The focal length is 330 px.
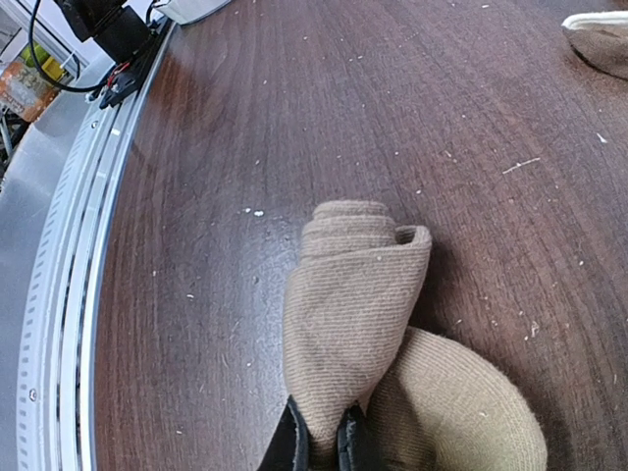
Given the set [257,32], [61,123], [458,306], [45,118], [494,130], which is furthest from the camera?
[45,118]

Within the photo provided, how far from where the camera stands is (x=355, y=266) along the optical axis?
0.281 feet

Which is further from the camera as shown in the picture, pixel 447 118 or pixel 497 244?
pixel 447 118

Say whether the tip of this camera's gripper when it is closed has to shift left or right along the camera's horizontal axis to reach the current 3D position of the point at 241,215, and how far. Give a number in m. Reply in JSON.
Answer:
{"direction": "left", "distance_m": 0.039}

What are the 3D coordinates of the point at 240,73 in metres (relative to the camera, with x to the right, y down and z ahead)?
(-0.057, -0.117, 0.219)

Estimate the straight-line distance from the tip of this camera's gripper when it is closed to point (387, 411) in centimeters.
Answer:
1.9

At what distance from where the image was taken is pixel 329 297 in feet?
0.270

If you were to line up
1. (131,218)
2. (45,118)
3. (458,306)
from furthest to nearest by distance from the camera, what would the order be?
(45,118) > (131,218) > (458,306)

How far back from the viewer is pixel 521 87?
0.128m

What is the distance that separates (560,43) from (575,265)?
0.426 ft

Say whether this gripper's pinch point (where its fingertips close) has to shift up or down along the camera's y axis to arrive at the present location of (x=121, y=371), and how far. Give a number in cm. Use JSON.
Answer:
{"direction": "down", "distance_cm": 2.0}

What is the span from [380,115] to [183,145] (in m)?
0.132

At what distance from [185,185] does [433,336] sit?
158 millimetres

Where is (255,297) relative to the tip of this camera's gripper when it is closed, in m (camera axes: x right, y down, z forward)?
(-0.028, -0.028, 0.043)

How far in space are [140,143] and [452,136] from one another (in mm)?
228

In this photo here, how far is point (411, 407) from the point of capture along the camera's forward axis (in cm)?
8.5

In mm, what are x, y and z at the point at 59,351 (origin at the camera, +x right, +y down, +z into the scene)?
(-181, 83, 173)

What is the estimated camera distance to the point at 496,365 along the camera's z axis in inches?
3.55

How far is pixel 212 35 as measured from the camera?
28.1 cm

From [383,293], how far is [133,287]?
14.9 cm

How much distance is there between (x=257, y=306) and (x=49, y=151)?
1.495 feet

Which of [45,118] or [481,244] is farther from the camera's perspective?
[45,118]

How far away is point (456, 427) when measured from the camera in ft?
0.248

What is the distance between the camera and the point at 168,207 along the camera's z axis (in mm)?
184

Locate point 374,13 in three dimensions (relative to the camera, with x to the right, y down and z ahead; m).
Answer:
(0.039, -0.154, 0.196)

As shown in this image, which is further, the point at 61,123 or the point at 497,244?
the point at 61,123

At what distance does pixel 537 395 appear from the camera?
0.080 meters
